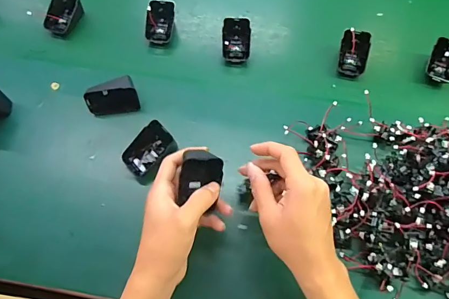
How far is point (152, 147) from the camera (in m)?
0.448
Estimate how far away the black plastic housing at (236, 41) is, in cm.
56.6
